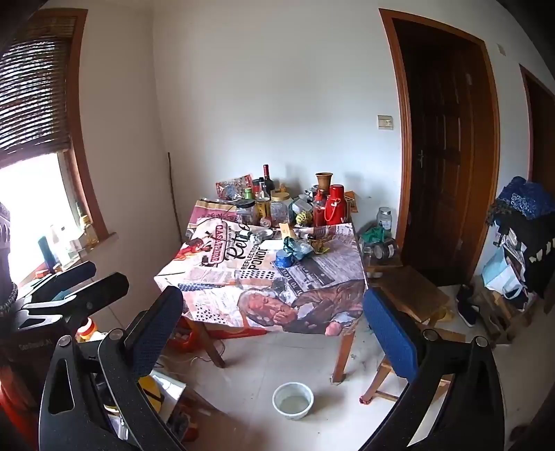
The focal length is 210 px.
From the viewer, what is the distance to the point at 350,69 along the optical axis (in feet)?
2.876

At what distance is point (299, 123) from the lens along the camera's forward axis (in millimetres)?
1101

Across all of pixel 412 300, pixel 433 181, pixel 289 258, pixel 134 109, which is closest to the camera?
pixel 289 258

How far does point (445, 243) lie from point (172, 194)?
96.53 inches

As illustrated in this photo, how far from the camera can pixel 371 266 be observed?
1.113m

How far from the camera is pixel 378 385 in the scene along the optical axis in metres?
0.645

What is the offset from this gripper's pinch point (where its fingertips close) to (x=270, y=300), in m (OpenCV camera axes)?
(-0.004, 0.185, 0.516)

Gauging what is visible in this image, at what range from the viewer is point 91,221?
0.800m

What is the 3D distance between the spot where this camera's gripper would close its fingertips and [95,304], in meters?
0.118

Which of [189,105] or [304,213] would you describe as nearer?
[304,213]

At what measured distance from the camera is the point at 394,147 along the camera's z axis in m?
1.021

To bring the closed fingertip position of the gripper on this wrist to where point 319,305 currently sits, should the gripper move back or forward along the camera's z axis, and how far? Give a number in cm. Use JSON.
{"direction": "forward", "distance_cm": 48.1}

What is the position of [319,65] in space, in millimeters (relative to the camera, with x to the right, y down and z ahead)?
(269, -912, 910)

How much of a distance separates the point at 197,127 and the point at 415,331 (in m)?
1.463

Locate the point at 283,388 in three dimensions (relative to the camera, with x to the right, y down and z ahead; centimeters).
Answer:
(5.8, 75.0, 80.2)

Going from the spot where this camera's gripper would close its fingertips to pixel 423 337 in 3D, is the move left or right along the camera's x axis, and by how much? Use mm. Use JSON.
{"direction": "right", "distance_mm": 62}

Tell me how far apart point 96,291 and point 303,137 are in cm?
121.4

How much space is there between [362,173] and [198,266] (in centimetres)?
100.9

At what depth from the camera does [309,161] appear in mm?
1189

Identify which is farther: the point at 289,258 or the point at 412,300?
the point at 412,300

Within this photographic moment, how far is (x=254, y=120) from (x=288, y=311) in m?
1.042

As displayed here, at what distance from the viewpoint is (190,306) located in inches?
30.28

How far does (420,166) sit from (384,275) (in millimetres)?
1529

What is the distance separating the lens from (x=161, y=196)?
133.7 cm

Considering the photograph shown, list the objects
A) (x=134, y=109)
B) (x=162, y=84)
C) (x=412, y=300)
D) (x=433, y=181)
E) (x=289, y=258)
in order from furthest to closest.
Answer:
1. (x=433, y=181)
2. (x=162, y=84)
3. (x=134, y=109)
4. (x=412, y=300)
5. (x=289, y=258)

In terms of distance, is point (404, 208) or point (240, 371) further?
point (404, 208)

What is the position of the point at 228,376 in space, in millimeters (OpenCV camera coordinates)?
(-247, 862, 1020)
